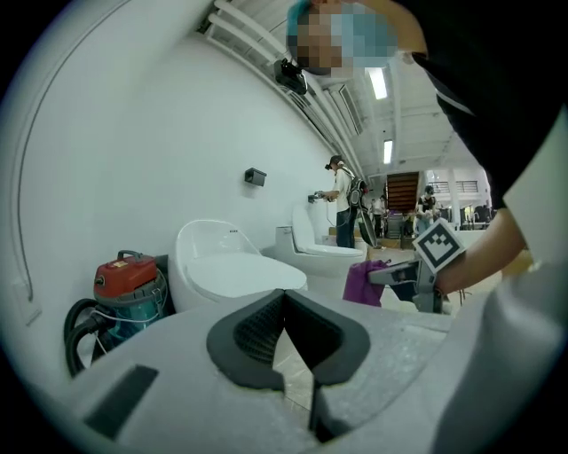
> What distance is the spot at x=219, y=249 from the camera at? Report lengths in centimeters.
62.6 centimeters.
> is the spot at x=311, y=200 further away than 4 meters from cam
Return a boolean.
False
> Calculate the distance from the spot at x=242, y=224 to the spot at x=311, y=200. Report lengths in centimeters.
127.8 centimeters.
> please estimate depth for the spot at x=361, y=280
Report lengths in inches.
10.5 inches.
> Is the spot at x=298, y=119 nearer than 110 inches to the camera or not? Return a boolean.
True
